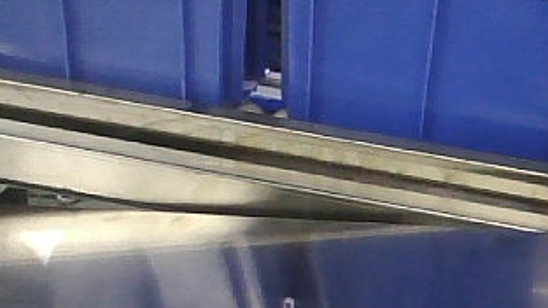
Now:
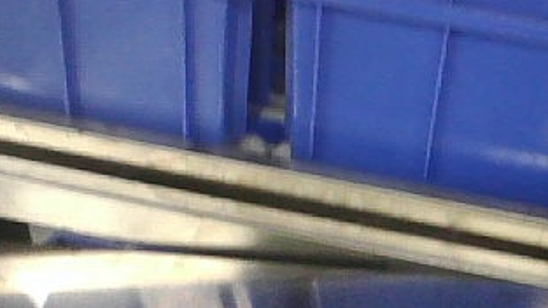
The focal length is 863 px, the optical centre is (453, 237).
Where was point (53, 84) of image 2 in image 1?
[53, 48]
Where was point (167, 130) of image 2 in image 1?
[165, 92]
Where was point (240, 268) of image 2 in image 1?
[240, 221]
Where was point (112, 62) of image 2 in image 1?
[111, 23]
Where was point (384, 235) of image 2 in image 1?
[381, 188]
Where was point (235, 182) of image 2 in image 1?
[233, 142]
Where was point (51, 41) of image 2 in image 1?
[51, 3]
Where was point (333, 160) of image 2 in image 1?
[330, 120]
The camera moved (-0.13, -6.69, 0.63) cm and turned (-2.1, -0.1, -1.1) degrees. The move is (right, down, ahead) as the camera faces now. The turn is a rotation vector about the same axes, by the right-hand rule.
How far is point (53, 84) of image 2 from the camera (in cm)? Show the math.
Match in image 1: (53, 48)
Lens distortion: small
With the camera's turn undone = (53, 48) rotated by (2.1, 0.1, 1.1) degrees = (55, 7)
Shift in y = 7 - 84 = -77 px
Pixels from centre = 7 - 237 = -230 px
Depth = (focal length * move down - pixels from centre * move ahead) / shift = (863 * (-6.69) - (-230) * 0.63) / (-77) = (-5773.47 - (-144.9)) / (-77) = -5628.57 / (-77) = 73.1 cm
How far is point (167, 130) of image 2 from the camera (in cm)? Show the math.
Match in image 1: (165, 92)
Lens distortion: small
With the camera's turn undone = (165, 92) rotated by (2.1, 0.1, 1.1) degrees = (168, 54)
Shift in y = 54 - 130 = -76 px
Pixels from centre = 54 - 237 = -183 px
Depth = (focal length * move down - pixels from centre * move ahead) / shift = (863 * (-6.69) - (-183) * 0.63) / (-76) = (-5773.47 - (-115.29)) / (-76) = -5658.18 / (-76) = 74.4 cm
